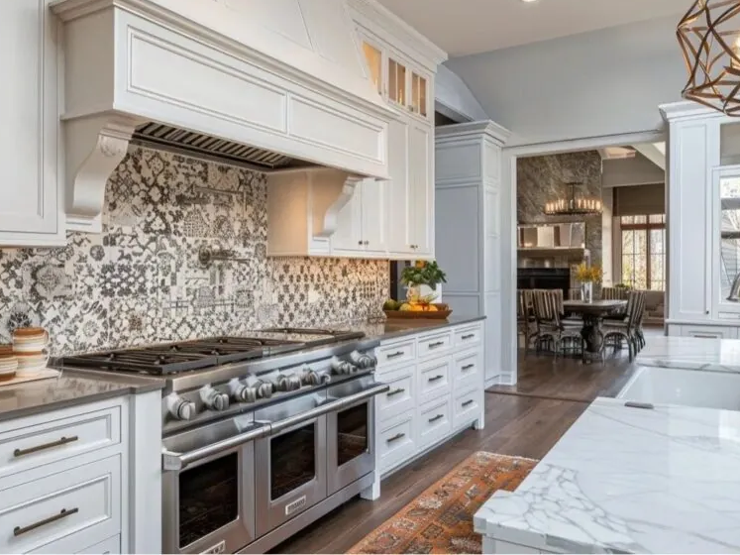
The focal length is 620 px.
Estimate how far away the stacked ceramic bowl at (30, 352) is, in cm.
202.0
